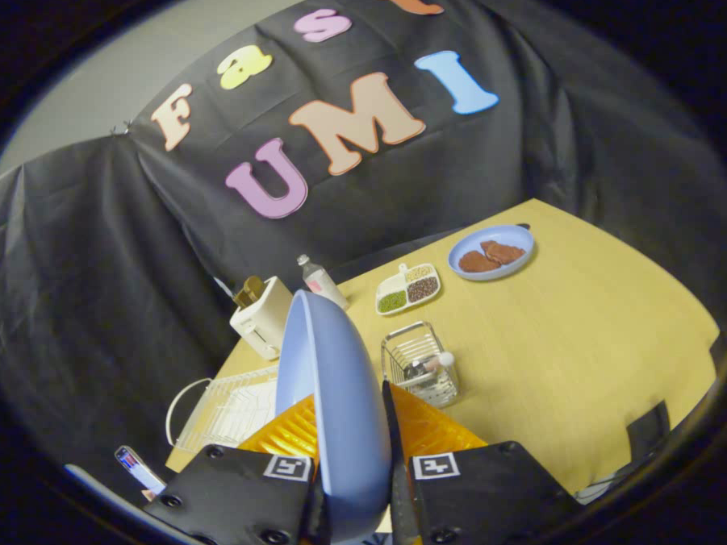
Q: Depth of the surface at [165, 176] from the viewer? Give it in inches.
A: Approximately 32.7 in.
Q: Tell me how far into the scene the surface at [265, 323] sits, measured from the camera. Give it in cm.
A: Approximately 59.4 cm.
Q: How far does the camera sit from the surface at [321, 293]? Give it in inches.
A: Approximately 26.3 in.
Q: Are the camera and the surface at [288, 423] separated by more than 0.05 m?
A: Yes.
